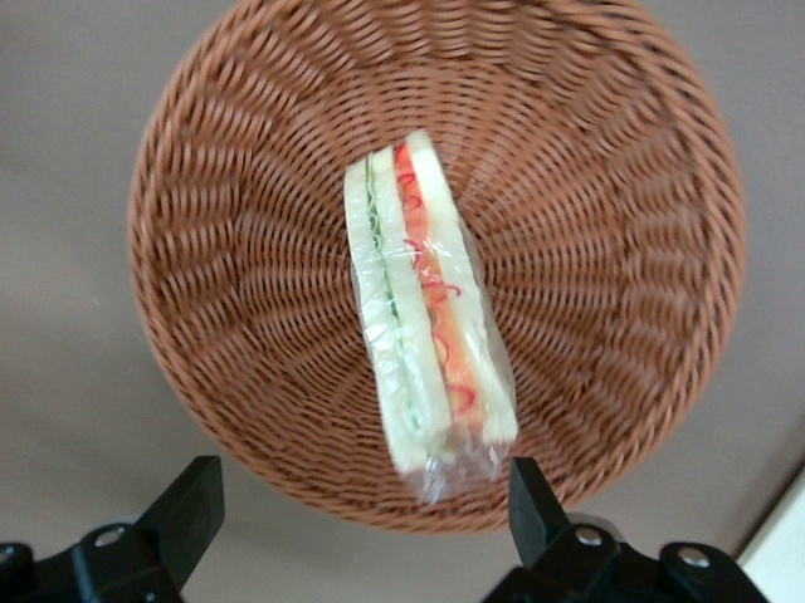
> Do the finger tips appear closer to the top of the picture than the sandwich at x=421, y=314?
no
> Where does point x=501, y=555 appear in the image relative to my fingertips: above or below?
below
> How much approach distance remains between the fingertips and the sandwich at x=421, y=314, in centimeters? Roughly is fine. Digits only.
4
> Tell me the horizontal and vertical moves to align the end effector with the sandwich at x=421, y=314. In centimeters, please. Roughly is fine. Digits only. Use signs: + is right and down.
[+2, -4]
